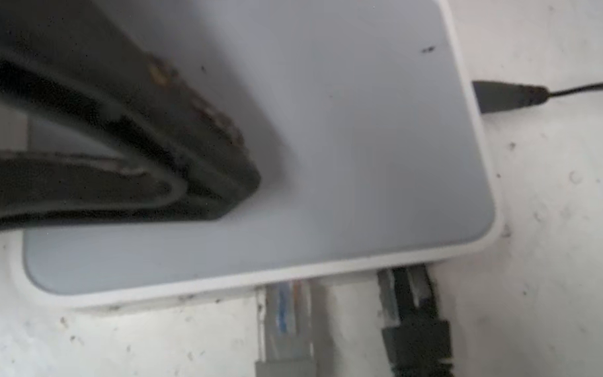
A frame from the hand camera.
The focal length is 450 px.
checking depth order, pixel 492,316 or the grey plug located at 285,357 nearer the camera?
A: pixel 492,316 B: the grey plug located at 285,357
B: the grey plug located at 285,357
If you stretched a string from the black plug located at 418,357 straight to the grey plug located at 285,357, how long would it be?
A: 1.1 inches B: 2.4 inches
A: 1.1 inches
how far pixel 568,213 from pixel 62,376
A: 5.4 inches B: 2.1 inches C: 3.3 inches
A: 5.4 inches
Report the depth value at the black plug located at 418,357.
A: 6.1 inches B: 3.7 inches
B: 3.7 inches
